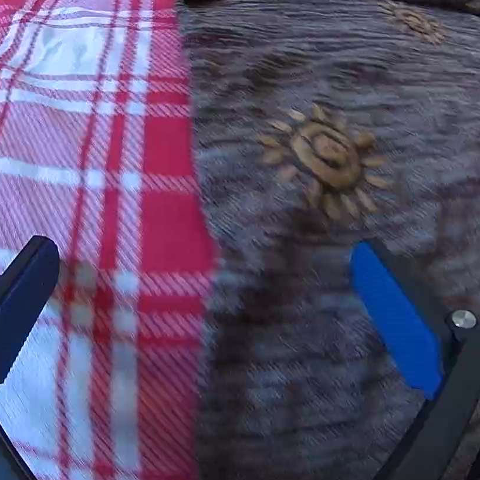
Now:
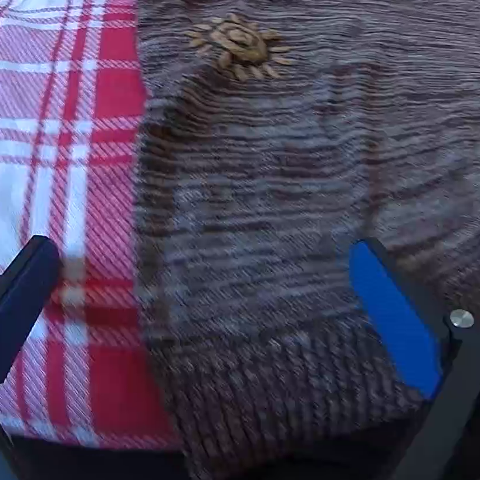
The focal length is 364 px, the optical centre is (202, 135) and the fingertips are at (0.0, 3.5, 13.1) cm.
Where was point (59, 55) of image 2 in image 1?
[89, 159]
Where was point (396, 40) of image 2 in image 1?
out of view
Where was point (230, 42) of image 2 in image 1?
[319, 161]
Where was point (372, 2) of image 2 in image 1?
[460, 70]
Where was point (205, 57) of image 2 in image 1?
[290, 192]
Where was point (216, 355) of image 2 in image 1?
out of view
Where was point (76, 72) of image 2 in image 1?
[114, 192]
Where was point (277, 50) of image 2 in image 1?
[371, 164]
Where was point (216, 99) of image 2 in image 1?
[302, 253]
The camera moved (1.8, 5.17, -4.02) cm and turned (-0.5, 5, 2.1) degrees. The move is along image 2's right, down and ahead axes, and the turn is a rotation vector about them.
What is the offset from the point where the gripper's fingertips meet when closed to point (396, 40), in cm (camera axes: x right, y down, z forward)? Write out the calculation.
Same point in image 1: out of view, so can't triangulate
Estimated depth ≈ 20.1 cm
Right of the camera ≈ 12.3 cm
Down from the camera ≈ -6.0 cm
Offset = (right, down, depth) − fingertips = (12.3, -6.0, 20.1) − (0.0, 3.5, 13.1) = (12.3, -9.5, 7.0) cm
Is that point where the fingertips would close? no
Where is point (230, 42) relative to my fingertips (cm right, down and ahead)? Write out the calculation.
Same point in image 1: (319, 161)
Lens distortion: small
With the camera's turn undone = (319, 161) rotated by (0.5, -5, -2.1) degrees = (286, 154)
Parallax in y = 154 − 42 = 112 px
Pixels from centre = 154 − 135 = 19 px
Depth = (focal length × move down − pixels from centre × move ahead) ÷ parallax = (364 × 5.17 − 19 × (-4.02)) ÷ 112 = (1881.88 − (-76.38)) ÷ 112 = 1958.26 ÷ 112 = 17.5 cm
Right of the camera = (x − centre x) × depth ÷ focal length = (230 − 202) × 17.5 ÷ 364 = 1.3 cm
Down from the camera = (y − centre y) × depth ÷ focal length = (42 − 135) × 17.5 ÷ 364 = -4.5 cm
Offset = (right, down, depth) − fingertips = (1.3, -4.5, 17.5) − (0.0, 3.5, 13.1) = (1.3, -8.0, 4.4) cm
Is that point where the fingertips would close? no
